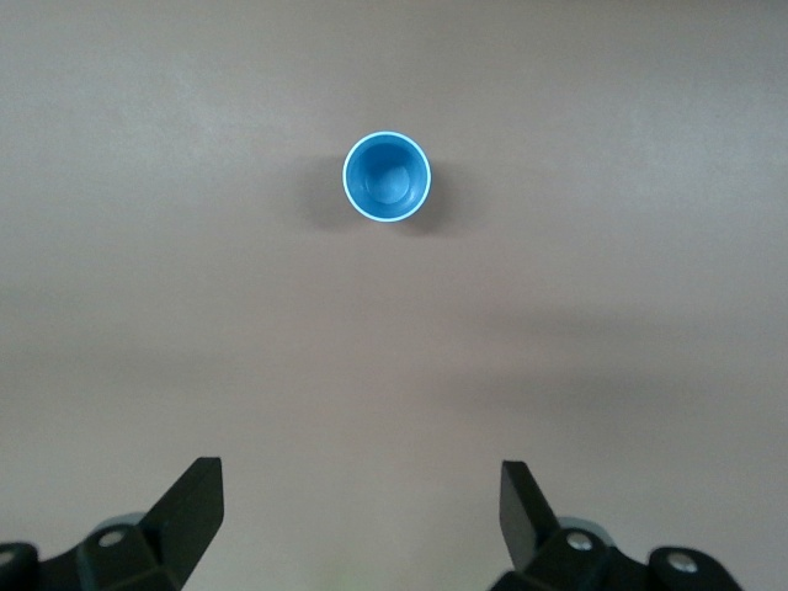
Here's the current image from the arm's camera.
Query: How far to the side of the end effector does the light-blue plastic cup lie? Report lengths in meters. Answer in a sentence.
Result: For the fingers to line up with the light-blue plastic cup, the hand should shift 0.004 m right.
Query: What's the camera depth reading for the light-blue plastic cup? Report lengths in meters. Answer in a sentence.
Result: The light-blue plastic cup lies at roughly 0.520 m from the camera.
